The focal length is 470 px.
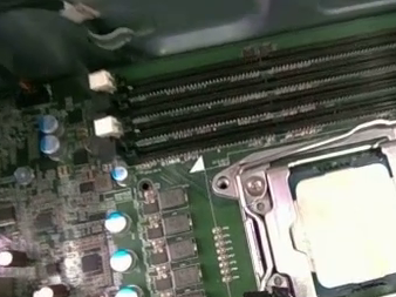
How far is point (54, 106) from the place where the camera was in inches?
8.32

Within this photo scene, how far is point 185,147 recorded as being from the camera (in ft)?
0.653

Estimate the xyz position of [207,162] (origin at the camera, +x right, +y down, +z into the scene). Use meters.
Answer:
(0.004, 0.006, 0.198)

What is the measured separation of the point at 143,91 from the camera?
0.673 feet

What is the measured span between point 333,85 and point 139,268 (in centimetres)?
11.2

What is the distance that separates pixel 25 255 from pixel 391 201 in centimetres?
14.8

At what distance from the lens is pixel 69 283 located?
0.626 feet

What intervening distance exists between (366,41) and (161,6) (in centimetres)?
9.2

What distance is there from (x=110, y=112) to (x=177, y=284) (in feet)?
0.238

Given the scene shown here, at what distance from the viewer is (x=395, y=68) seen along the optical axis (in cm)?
19.9

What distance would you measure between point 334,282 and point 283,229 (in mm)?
27

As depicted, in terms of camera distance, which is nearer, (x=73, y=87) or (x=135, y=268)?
(x=135, y=268)

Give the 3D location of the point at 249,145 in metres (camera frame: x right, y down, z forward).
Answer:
(0.023, -0.002, 0.198)

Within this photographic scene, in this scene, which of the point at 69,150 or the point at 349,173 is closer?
the point at 349,173

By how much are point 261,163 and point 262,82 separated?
1.43 inches

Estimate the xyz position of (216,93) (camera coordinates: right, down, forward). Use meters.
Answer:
(0.008, -0.024, 0.202)

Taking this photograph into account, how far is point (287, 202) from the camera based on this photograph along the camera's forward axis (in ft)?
0.604

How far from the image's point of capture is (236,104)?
0.659 feet

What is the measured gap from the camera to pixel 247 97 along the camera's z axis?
20.3 cm

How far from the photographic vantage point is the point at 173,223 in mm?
186
